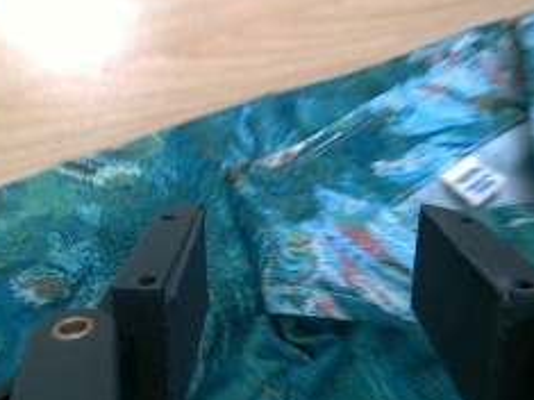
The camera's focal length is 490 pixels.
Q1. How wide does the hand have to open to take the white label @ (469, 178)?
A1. 0.6 inches

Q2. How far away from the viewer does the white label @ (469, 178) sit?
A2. 6.2 inches

